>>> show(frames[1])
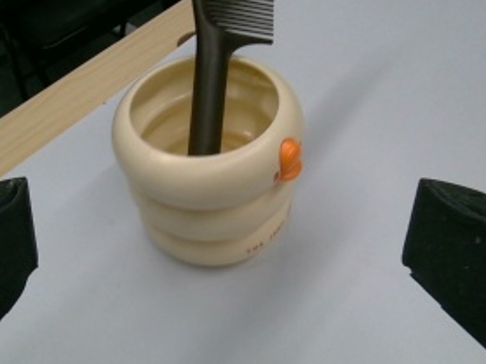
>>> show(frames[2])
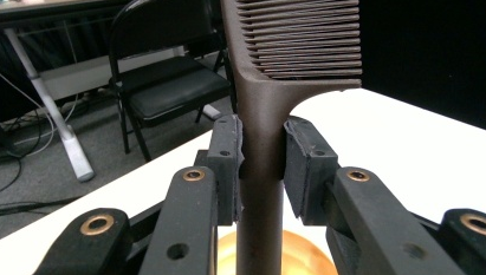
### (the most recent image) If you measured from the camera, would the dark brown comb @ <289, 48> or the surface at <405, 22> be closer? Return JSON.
{"estimate": "dark brown comb @ <289, 48>"}

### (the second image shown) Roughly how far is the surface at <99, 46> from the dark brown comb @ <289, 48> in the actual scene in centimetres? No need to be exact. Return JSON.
{"estimate_cm": 183}

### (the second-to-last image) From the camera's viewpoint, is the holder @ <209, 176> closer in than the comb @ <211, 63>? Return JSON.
{"estimate": true}

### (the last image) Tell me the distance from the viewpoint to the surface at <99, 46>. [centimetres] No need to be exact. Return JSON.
{"estimate_cm": 159}

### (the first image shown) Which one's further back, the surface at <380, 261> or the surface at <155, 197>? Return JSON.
{"estimate": "surface at <380, 261>"}

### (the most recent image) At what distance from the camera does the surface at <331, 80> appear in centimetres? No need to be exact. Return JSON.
{"estimate_cm": 10}

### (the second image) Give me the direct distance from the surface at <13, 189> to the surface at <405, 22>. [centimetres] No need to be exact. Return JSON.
{"estimate_cm": 176}

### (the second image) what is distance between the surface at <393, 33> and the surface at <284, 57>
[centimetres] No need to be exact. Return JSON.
{"estimate_cm": 105}

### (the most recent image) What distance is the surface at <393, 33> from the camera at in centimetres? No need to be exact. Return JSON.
{"estimate_cm": 93}

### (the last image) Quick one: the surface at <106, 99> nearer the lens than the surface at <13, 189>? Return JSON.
{"estimate": false}

